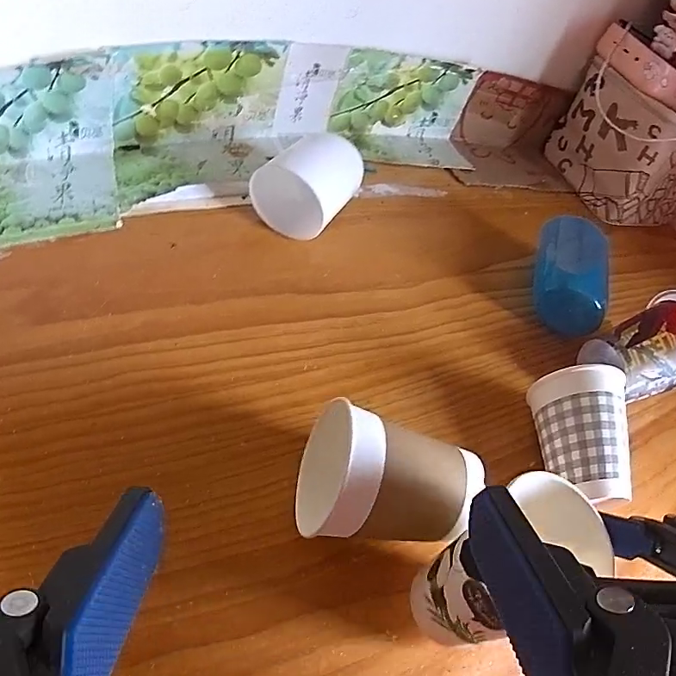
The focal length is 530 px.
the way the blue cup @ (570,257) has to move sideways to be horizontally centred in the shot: left.
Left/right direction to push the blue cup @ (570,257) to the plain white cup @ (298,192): left.
